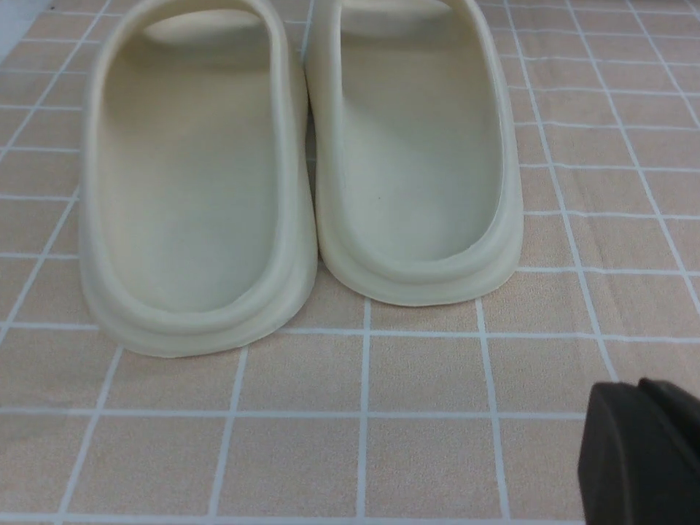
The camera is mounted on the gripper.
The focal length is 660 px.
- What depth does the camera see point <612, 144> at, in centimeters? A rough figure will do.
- 39 centimeters
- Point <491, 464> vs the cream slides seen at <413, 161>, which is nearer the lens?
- point <491, 464>
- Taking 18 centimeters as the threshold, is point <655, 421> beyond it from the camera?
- no
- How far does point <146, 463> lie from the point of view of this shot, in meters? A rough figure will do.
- 0.24 meters
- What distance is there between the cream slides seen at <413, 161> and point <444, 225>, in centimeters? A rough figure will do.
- 5 centimeters
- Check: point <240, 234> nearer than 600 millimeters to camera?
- yes
